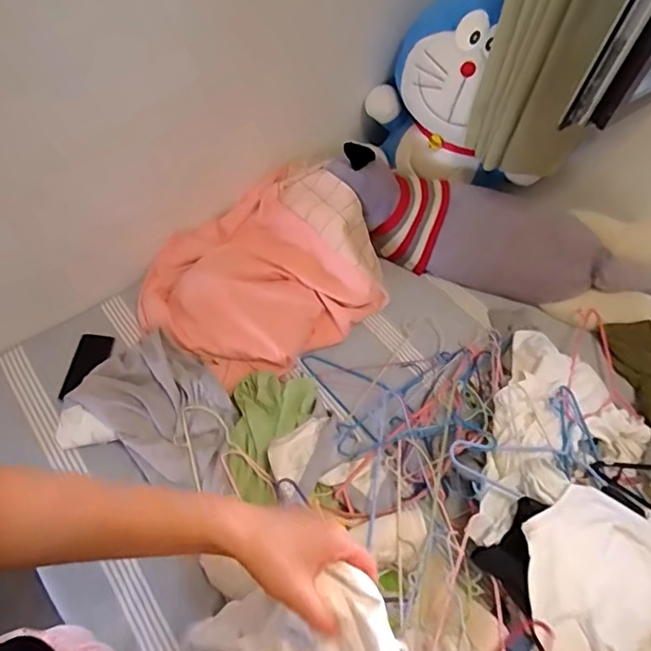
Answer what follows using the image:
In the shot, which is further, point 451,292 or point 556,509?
point 451,292

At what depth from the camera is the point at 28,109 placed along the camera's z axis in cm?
57.0

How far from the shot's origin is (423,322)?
1.289 m

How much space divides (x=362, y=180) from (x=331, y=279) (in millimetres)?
239

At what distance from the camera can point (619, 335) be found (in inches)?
49.70

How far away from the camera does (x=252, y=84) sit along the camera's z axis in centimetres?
76.4

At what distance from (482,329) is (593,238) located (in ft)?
1.046

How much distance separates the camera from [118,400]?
36.71 inches

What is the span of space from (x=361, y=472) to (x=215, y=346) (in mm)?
375

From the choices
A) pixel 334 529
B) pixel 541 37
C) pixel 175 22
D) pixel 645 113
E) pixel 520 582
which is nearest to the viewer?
pixel 334 529

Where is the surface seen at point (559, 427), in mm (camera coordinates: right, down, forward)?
(413, 177, 1014)

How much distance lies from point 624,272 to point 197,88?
1.029 metres

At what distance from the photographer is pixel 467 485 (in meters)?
1.010

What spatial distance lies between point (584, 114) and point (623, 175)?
0.377 meters

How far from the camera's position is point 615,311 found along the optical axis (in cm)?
126.1

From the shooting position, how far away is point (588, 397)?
1092 millimetres

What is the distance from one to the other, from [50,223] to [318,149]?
70.1 cm

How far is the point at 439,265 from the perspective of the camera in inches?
52.40

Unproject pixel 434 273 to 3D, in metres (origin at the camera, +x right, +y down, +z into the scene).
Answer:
(0.265, -0.135, 1.333)

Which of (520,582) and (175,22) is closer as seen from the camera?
(175,22)

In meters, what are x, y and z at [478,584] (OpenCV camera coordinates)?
(0.235, 0.404, 0.900)

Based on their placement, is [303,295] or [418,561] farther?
[303,295]

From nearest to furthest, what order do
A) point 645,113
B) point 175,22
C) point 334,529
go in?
point 334,529 → point 175,22 → point 645,113
